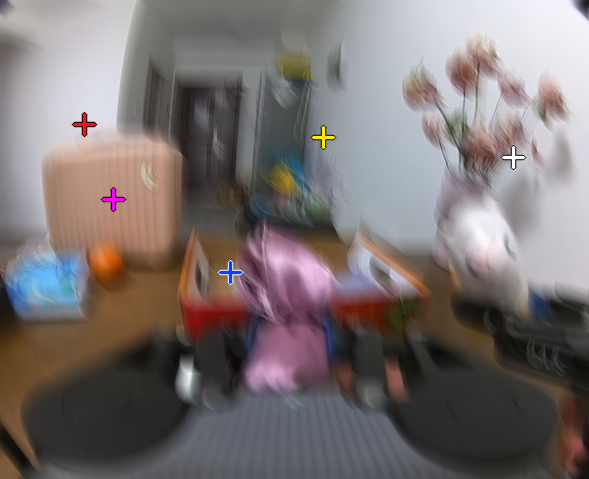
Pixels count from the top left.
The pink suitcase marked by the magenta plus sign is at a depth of 432 mm.
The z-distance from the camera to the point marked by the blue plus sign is 509 mm.
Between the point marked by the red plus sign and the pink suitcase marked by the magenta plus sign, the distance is 2576 mm.
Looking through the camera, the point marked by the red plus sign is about 1956 mm away.
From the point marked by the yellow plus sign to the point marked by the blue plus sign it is 2246 mm.
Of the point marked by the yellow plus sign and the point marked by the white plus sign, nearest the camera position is the point marked by the white plus sign.
